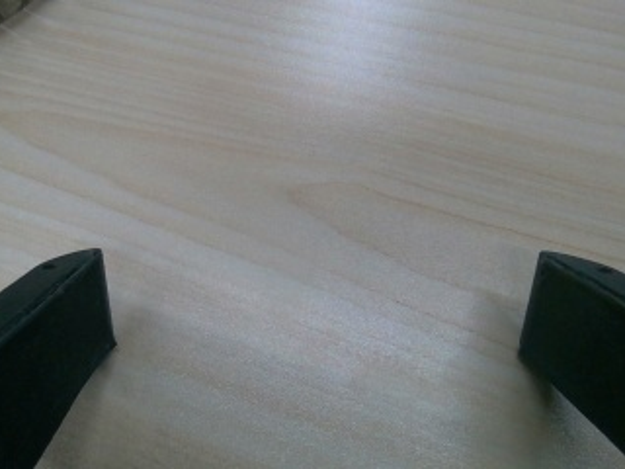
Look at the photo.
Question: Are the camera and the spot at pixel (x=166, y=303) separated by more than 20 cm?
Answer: No.

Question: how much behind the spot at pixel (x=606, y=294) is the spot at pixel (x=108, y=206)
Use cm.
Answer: The spot at pixel (x=108, y=206) sits 4.2 cm further back.

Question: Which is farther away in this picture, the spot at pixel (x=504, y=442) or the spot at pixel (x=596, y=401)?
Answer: Farther: the spot at pixel (x=504, y=442)

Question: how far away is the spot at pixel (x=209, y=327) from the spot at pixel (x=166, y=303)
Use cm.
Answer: Close to 1.2 cm.

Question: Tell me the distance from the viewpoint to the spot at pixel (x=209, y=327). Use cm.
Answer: Depth: 10.0 cm.

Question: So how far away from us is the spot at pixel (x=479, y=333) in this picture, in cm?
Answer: The depth is 10.6 cm.

